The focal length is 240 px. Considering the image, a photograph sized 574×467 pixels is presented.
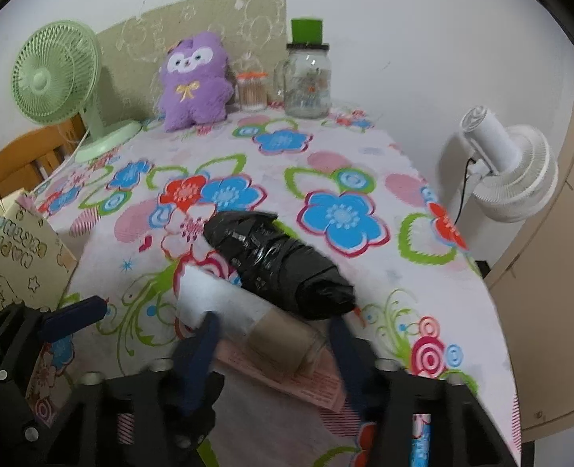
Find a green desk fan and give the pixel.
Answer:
(57, 75)

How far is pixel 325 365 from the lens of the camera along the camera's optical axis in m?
0.117

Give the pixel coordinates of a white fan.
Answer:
(513, 166)

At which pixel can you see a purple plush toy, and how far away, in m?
(192, 83), 0.351 m

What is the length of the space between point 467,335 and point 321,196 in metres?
0.179

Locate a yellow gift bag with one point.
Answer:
(9,258)

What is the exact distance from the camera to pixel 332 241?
193mm

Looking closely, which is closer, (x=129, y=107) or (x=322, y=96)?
(x=322, y=96)

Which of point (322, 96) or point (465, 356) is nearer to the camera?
point (465, 356)

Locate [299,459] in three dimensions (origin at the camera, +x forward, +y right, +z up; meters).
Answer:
(0.085, 0.009, -0.115)

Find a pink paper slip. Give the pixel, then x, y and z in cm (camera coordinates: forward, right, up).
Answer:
[305, 381], at (11.2, 1.1, -7.7)

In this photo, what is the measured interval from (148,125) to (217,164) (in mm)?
325

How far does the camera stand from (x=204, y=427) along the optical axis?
7.5cm

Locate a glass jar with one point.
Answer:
(309, 79)

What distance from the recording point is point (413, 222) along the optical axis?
8.33 inches

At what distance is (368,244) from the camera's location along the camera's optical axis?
0.191 m

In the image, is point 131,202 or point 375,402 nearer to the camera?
point 375,402

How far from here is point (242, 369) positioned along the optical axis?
0.117 meters

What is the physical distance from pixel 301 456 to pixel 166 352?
10.2 cm

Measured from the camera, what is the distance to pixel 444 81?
433 millimetres

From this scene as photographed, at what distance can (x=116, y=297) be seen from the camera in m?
0.153

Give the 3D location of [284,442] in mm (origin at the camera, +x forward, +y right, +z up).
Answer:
(93, 0, -108)

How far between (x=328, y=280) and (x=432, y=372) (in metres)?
0.095
